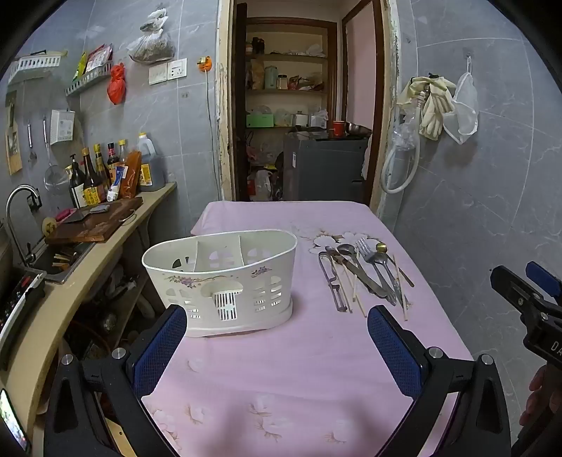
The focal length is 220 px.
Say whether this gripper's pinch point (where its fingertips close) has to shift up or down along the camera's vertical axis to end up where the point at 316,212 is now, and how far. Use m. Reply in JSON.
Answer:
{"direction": "up", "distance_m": 0.126}

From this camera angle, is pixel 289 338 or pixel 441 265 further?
pixel 441 265

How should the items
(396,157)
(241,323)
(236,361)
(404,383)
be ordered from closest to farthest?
(404,383)
(236,361)
(241,323)
(396,157)

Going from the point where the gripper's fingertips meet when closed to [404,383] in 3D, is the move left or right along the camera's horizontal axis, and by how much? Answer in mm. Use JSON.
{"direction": "right", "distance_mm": 51}

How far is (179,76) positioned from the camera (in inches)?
23.37

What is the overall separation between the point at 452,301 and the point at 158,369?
0.877 metres

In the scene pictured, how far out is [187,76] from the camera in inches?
23.70

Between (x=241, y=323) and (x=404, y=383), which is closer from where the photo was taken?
(x=404, y=383)

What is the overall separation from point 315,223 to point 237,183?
1.935 ft

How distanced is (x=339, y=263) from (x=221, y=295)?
26.2 centimetres

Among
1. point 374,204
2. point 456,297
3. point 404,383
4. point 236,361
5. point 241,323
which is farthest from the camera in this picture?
point 374,204

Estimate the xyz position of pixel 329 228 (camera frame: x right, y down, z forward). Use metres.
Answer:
(0.133, -0.043, 0.540)

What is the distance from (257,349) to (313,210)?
44.0 centimetres

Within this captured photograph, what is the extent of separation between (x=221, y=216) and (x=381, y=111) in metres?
0.849

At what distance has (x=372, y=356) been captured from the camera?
24.9cm

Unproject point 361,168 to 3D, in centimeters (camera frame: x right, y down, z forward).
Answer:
(53.8, -49.1, 125.1)

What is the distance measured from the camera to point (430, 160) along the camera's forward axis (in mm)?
675

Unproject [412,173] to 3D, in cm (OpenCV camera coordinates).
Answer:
(57.9, -30.7, 76.3)

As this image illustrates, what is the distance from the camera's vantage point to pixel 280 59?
4.999 ft

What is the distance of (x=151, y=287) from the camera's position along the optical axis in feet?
3.398

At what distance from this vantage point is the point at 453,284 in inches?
22.99

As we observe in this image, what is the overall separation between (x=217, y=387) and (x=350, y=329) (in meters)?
0.201

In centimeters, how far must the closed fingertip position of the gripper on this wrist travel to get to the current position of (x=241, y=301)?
13.2

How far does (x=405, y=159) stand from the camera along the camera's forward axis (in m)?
0.813

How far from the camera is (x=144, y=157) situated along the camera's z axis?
696 millimetres

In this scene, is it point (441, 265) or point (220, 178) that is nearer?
point (441, 265)

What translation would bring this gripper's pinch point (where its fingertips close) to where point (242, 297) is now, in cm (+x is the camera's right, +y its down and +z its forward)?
(-4.2, 2.7, 11.8)
